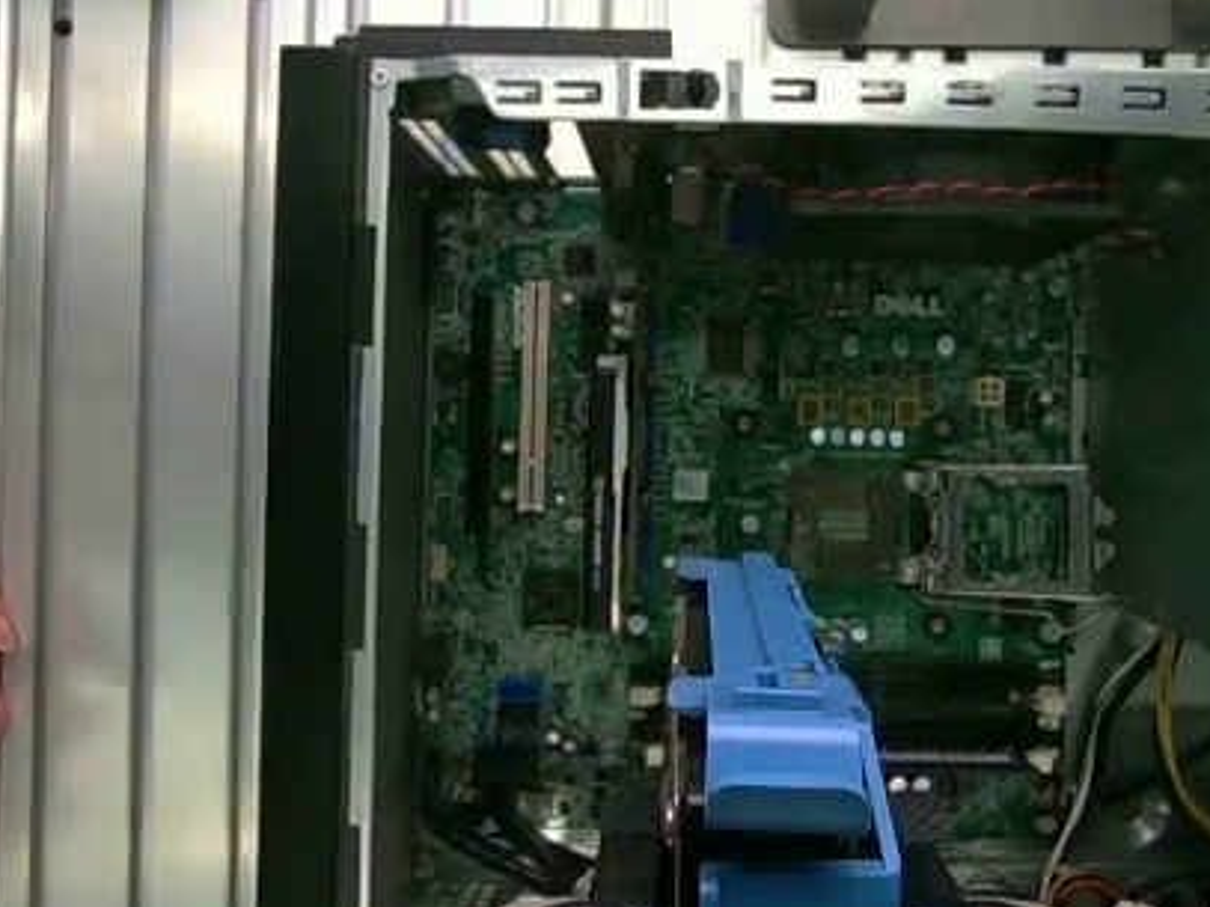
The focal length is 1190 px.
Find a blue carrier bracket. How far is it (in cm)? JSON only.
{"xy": [798, 881], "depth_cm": 12.8}
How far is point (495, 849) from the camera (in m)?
0.397
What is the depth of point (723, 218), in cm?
44.4
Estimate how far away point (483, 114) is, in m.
0.309
